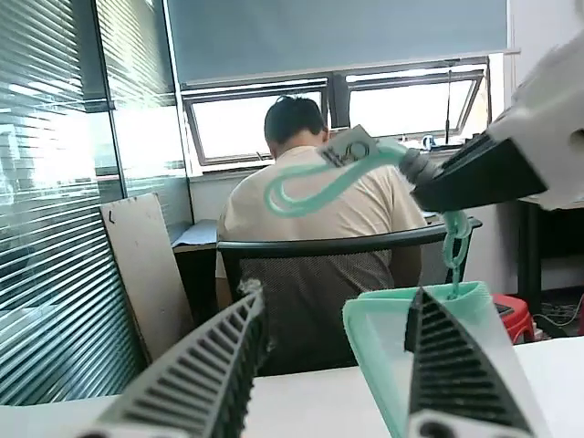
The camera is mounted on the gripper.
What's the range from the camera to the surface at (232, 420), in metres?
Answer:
0.1 m
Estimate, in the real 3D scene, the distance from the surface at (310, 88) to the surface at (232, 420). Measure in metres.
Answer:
2.5 m
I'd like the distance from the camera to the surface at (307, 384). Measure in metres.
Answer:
0.6 m
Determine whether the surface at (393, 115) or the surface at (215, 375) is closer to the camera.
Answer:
The surface at (215, 375)
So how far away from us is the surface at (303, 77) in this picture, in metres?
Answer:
2.4 m
